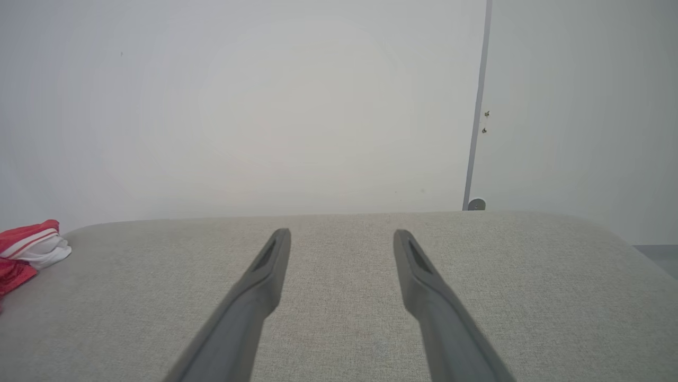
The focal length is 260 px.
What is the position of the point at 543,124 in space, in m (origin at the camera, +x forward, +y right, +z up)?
(0.604, 0.476, 0.153)

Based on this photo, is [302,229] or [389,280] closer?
[389,280]

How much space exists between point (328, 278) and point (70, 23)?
2.575 feet

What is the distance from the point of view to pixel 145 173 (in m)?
0.68

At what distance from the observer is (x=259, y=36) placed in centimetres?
53.6

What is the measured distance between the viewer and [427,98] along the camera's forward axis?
55.7 centimetres

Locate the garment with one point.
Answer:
(26,250)

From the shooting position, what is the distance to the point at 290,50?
54.2 cm

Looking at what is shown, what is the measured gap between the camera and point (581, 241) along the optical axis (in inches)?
13.92

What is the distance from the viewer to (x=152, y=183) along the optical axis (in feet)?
2.28

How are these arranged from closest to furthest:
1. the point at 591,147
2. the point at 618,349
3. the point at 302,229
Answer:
the point at 618,349 → the point at 302,229 → the point at 591,147

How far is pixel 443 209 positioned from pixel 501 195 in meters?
0.17

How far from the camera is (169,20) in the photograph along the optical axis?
53.4 cm

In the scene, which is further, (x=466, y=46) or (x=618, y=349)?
(x=466, y=46)

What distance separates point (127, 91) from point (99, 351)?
0.58 meters

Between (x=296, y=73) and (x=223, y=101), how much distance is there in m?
0.18

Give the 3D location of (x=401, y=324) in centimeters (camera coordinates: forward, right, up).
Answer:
(25.3, 6.1, -12.9)

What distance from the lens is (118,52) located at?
56.5 centimetres
